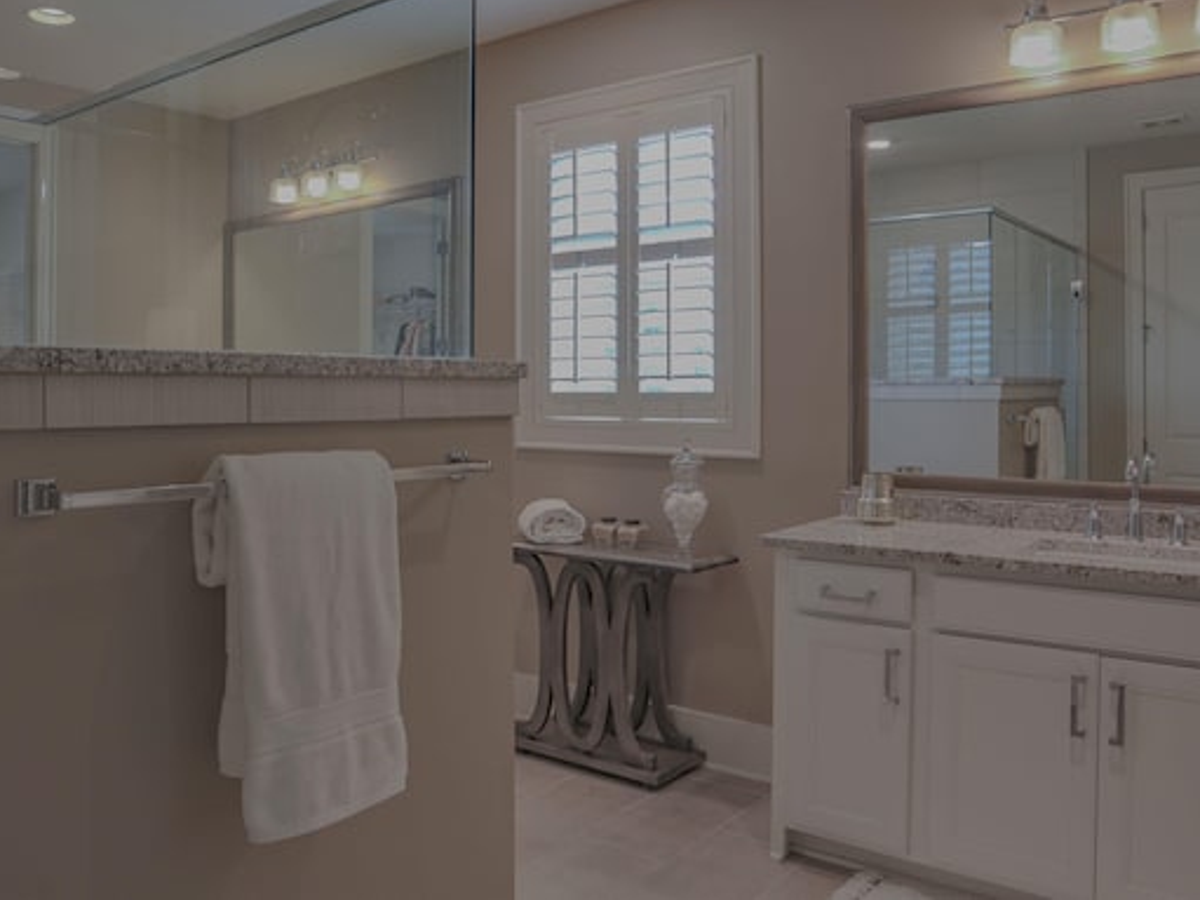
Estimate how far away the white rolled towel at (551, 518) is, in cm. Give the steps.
Edge pixels: (517, 521), (587, 521)
Physical size ≈ 24.3 cm
Apparent size = 587 - 517 = 70 px
Focal length ≈ 1030 px
Distance = focal length * physical size / apparent size = 1030 * 24.3 / 70 = 357.6 cm
